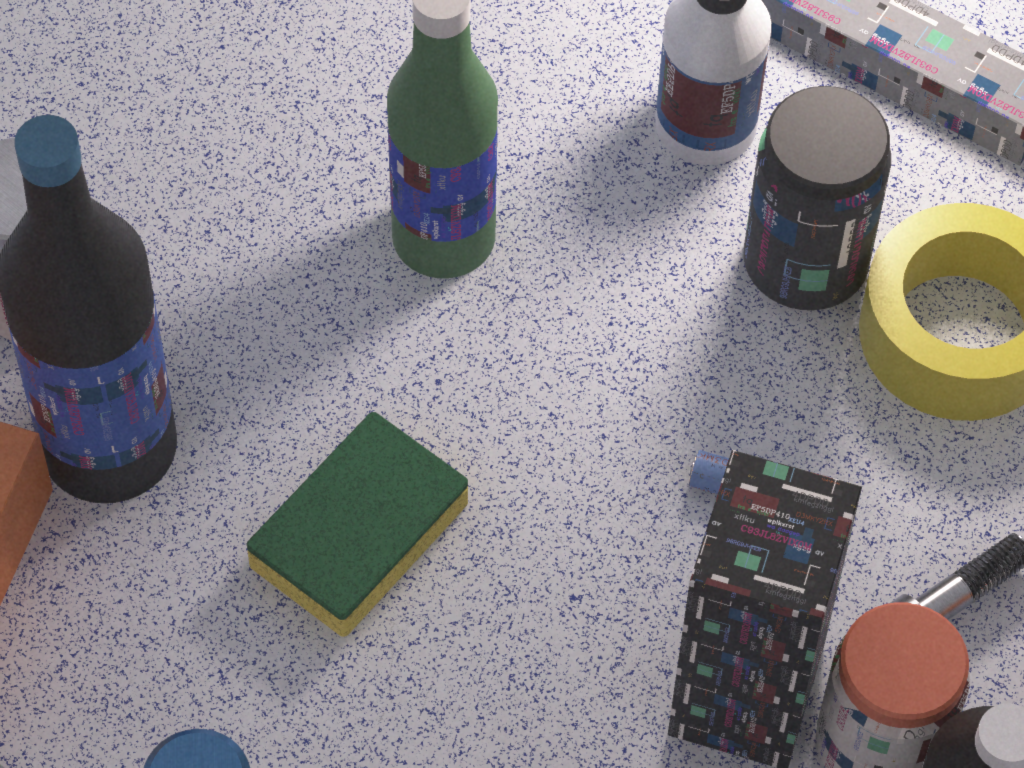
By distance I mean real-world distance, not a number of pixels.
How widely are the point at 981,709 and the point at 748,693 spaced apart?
0.118 m

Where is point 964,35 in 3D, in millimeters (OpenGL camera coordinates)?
(265, 204, -1847)

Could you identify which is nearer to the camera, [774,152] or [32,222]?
[32,222]

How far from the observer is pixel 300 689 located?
5.511 ft

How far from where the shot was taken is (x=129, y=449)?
168.8 cm

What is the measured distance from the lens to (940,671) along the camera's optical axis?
157.3 cm

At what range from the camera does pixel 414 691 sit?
1680 millimetres

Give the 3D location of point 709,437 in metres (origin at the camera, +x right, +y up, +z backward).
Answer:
(0.110, -0.030, -1.758)

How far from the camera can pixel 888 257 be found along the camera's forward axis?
1761mm

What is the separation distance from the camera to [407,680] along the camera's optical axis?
168.3cm

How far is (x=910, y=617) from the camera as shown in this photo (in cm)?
158.7

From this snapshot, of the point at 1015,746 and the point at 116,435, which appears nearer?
the point at 1015,746

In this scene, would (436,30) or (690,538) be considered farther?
(690,538)

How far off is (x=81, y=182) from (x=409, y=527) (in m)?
0.295

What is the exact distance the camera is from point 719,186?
6.036 ft

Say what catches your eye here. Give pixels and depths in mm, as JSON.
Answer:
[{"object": "sponge", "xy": [358, 523], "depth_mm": 1697}, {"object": "jar", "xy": [891, 688], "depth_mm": 1568}]

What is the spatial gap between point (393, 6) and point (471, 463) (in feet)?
1.034

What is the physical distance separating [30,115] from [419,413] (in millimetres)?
306
